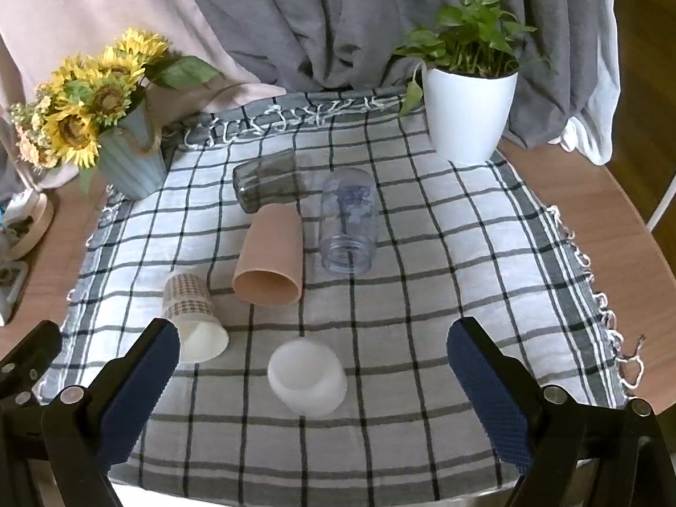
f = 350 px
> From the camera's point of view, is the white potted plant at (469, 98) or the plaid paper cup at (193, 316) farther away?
The white potted plant
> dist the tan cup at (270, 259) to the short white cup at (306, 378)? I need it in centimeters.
13.3 centimeters
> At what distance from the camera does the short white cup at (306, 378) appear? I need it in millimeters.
267 millimeters
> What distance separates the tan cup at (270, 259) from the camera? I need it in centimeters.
35.8 centimeters
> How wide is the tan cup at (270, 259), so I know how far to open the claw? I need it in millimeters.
70 millimeters
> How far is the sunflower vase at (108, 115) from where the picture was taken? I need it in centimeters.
39.2 centimeters
